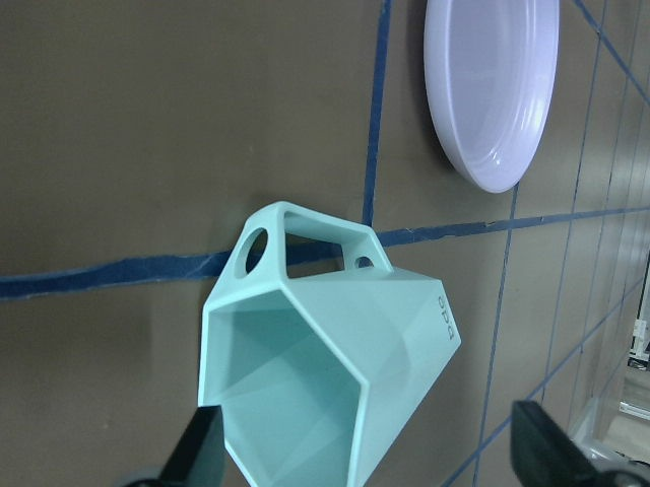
<question>Which has more distance from the camera: pixel (524, 459) or pixel (165, 87)?
A. pixel (165, 87) B. pixel (524, 459)</question>
<answer>A.</answer>
<question>Estimate how far from the lens pixel (218, 222) is.
A. 18.6 cm B. 9.4 cm</question>
<answer>A.</answer>
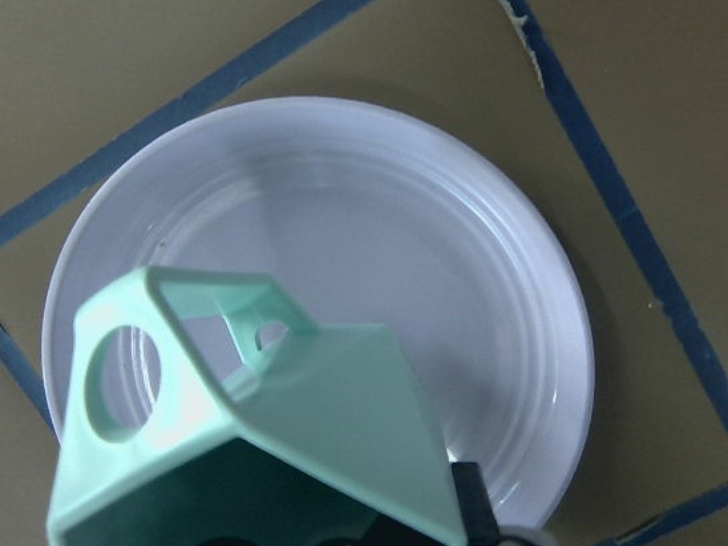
<question>Which has more distance from the camera: pixel (29, 330) or pixel (303, 380)?
A. pixel (303, 380) B. pixel (29, 330)</question>
<answer>B.</answer>
<question>Estimate how far from the lens pixel (489, 488) is.
A. 24.0 cm B. 12.0 cm</question>
<answer>A.</answer>
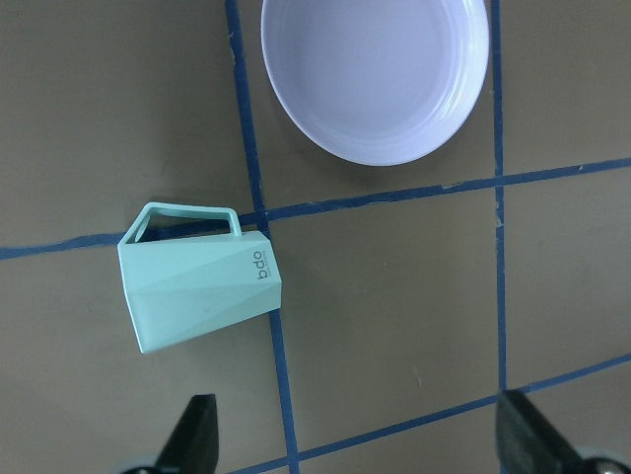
<question>Which has more distance from the camera: pixel (448, 108) or pixel (38, 152)?
A. pixel (448, 108) B. pixel (38, 152)</question>
<answer>A.</answer>
<question>Estimate how far from the lens pixel (393, 311) is.
A. 22.1 cm B. 45.0 cm</question>
<answer>B.</answer>
